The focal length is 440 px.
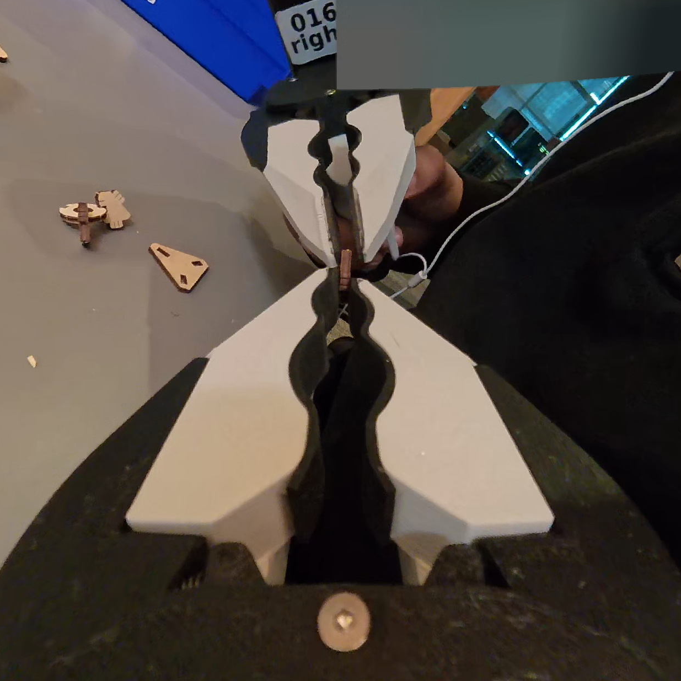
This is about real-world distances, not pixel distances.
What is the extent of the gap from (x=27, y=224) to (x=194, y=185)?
121 mm

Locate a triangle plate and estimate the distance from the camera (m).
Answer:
(178, 266), 0.215 m

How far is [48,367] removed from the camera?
0.484ft

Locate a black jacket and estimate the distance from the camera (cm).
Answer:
(625, 363), 15.7 cm

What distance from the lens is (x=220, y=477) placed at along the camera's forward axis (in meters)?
0.072

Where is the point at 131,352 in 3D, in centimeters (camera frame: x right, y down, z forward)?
(-7.9, 0.4, 17.2)

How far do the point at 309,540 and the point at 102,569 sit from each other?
11.4cm

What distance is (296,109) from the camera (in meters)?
0.214

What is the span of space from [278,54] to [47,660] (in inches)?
18.71

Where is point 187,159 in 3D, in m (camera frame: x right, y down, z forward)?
(-0.101, -0.121, 0.293)

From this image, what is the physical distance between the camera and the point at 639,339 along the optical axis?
15.7 centimetres

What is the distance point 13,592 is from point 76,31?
14.88 inches

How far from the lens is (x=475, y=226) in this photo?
245 mm

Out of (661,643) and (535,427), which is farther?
(535,427)

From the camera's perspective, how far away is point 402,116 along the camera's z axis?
0.600 ft

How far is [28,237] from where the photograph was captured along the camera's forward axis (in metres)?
0.174

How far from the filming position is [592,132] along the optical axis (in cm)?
23.0
